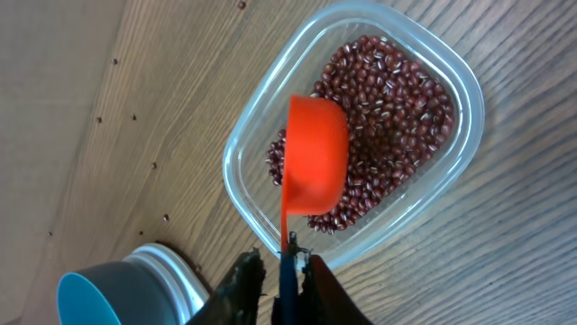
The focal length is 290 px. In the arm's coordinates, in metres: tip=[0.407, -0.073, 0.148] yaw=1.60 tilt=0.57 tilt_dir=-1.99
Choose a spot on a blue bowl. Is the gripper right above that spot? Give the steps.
Blue bowl: at (111, 293)
Where the gripper would land: (378, 182)
Error right in the picture ≈ -0.239 m
Error up in the picture ≈ -0.134 m
Picture right, in the arm's axes = (cos(yaw), sin(yaw)) = (cos(1.60), sin(1.60)) = (-0.029, 1.000)
Picture up, in the arm's axes = (-sin(yaw), cos(yaw)) = (-1.000, -0.029)
Move = error right * picture right + error up * picture up = -0.239 * (-0.029, 1.000) + (-0.134) * (-1.000, -0.029) = (0.141, -0.235) m
Goal = tip + move = (0.407, -0.073) + (0.141, -0.235) = (0.548, -0.308) m
Distance to move = sqrt(0.141^2 + (-0.235)^2) = 0.274 m
Lined up (within 0.02 m)? 0.274 >= 0.02, so no
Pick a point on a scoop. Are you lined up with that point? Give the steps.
Scoop: at (317, 132)
Where the gripper would land: (378, 182)
Error right in the picture ≈ -0.012 m
Error up in the picture ≈ 0.039 m
Picture right, in the arm's axes = (cos(yaw), sin(yaw)) = (cos(1.60), sin(1.60)) = (-0.029, 1.000)
Picture up, in the arm's axes = (-sin(yaw), cos(yaw)) = (-1.000, -0.029)
Move = error right * picture right + error up * picture up = -0.012 * (-0.029, 1.000) + 0.039 * (-1.000, -0.029) = (-0.039, -0.013) m
Goal = tip + move = (0.407, -0.073) + (-0.039, -0.013) = (0.368, -0.086) m
Distance to move = sqrt((-0.039)^2 + (-0.013)^2) = 0.041 m
Lined up (within 0.02 m)? 0.041 >= 0.02, so no
